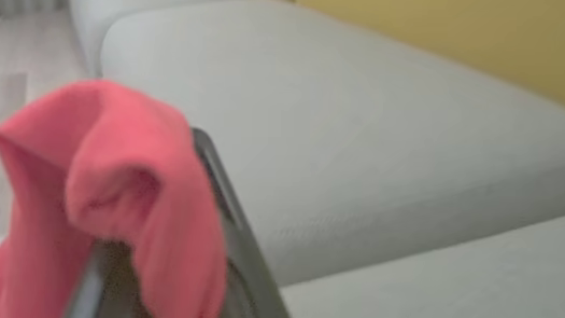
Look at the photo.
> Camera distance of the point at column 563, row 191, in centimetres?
68.7
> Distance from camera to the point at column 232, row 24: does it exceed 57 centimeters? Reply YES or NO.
YES
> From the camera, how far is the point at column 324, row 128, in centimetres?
70.7
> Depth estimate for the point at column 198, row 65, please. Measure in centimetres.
95.2
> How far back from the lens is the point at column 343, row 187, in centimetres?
61.4
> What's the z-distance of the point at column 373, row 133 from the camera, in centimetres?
70.0
